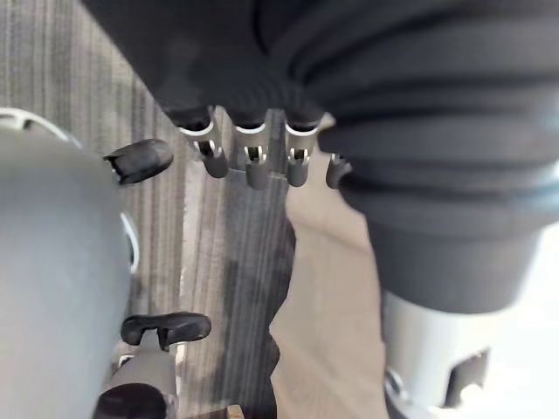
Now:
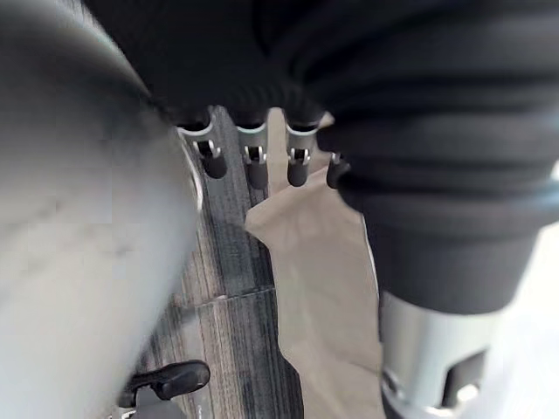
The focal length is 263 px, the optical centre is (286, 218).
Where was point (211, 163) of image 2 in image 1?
on the gripper
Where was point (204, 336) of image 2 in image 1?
[208, 200]
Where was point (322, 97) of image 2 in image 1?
on the gripper
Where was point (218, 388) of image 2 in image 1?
[208, 255]
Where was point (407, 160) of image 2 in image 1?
on the gripper
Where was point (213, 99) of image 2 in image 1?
on the gripper
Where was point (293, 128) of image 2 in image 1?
on the gripper
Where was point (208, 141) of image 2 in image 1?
on the gripper
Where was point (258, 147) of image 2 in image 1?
on the gripper
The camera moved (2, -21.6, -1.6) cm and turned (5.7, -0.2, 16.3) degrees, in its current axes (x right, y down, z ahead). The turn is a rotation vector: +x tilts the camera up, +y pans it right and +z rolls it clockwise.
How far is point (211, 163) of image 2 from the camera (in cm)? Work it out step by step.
Same point in image 1: it moves with the camera, so can't triangulate
Estimated depth ~ 16.6 cm
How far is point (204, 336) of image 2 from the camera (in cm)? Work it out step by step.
Same point in image 1: (208, 200)
Lens distortion: small
Without the rotation = (208, 200) rotated by (-5.7, 0.2, -16.3) degrees = (211, 248)
Disparity in y = 248 - 336 = -88 px
Pixels from centre = 248 - 218 = 30 px
Depth = (focal length * move down - pixels from centre * move ahead) / disparity = (263 * (-21.6) - 30 * (-1.6)) / (-88) = (-5680.8 - (-48)) / (-88) = -5632.8 / (-88) = 64.0 cm
